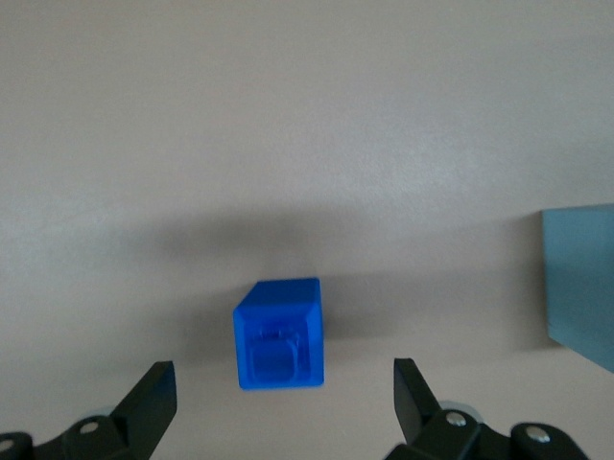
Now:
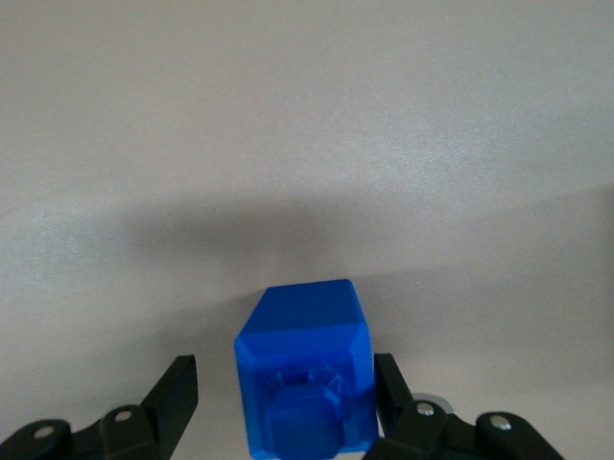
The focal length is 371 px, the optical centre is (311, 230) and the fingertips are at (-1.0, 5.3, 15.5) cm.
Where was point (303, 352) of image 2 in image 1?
[276, 318]
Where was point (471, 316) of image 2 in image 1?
[405, 308]
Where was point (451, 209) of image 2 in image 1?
[393, 230]
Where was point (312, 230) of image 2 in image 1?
[293, 239]
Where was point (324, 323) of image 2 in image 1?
[292, 302]
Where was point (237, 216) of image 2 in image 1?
[238, 227]
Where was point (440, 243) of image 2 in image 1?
[385, 255]
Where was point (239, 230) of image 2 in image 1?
[239, 237]
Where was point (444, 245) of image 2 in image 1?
[387, 256]
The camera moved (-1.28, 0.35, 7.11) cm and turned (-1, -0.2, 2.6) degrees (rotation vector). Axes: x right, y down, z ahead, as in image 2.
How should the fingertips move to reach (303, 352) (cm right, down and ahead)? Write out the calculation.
In image 1: (276, 318)
Lens distortion: small
Corrected for the turn = (276, 318) rotated by (1, 0.2, -2.6) degrees = (281, 313)
Parallax in y = 313 − 352 = -39 px
Pixels from centre = 313 − 230 = 83 px
Depth = (focal length × move down − pixels from centre × move ahead) / parallax = (371 × 0.35 − 83 × 7.11) / (-39) = (129.85 − 590.13) / (-39) = -460.28 / (-39) = 11.8 cm
Right of the camera = (x − centre x) × depth / focal length = (303 − 311) × 11.8 / 371 = -0.3 cm
Down from the camera = (y − centre y) × depth / focal length = (352 − 230) × 11.8 / 371 = 3.9 cm
From the fingertips = (right, down, depth) − fingertips = (-0.3, 3.9, 11.8) − (-1.0, 5.3, 15.5) = (0.7, -1.4, -3.7) cm
Is that point where the fingertips would close? no
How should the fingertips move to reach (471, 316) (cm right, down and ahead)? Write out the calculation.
In image 1: (405, 308)
Lens distortion: small
Corrected for the turn = (405, 308) rotated by (1, 0.2, -2.6) degrees = (409, 297)
Parallax in x = 409 − 471 = -62 px
Pixels from centre = 409 − 311 = 98 px
Depth = (focal length × move right − pixels from centre × move ahead) / parallax = (371 × (-1.28) − 98 × 7.11) / (-62) = (-474.88 − 696.78) / (-62) = -1171.66 / (-62) = 18.9 cm
Right of the camera = (x − centre x) × depth / focal length = (471 − 311) × 18.9 / 371 = 8.2 cm
Down from the camera = (y − centre y) × depth / focal length = (316 − 230) × 18.9 / 371 = 4.4 cm
From the fingertips = (right, down, depth) − fingertips = (8.2, 4.4, 18.9) − (-1.0, 5.3, 15.5) = (9.2, -0.9, 3.4) cm
Is that point where the fingertips would close? no
